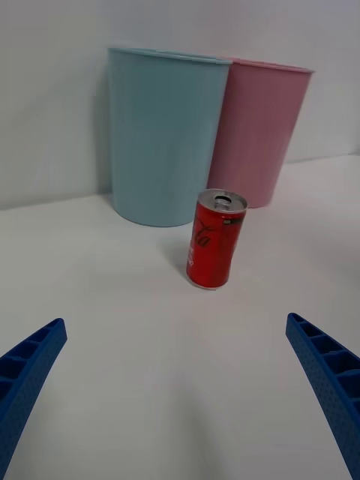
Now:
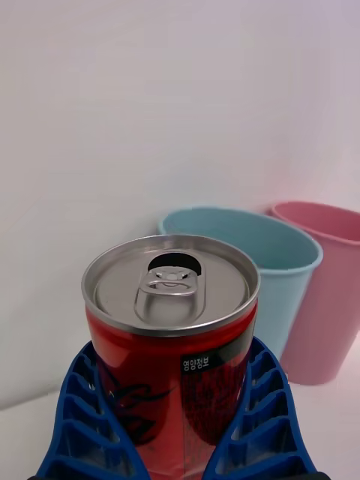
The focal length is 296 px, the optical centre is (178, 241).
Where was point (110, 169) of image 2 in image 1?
out of view
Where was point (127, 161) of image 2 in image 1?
out of view
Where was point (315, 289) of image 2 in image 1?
[240, 115]
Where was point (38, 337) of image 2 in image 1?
[21, 152]
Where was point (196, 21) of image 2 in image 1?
out of view
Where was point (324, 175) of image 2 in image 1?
[265, 35]
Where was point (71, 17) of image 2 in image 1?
out of view
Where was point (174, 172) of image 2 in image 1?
[120, 8]
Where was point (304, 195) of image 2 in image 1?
[246, 54]
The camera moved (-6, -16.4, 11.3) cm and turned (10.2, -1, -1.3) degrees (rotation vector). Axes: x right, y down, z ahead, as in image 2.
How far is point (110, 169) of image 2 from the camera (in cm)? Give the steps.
Match in image 1: out of view, so can't triangulate
Estimated depth: about 29.6 cm
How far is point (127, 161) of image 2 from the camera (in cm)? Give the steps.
Match in image 1: out of view, so can't triangulate
Estimated depth: about 30.2 cm
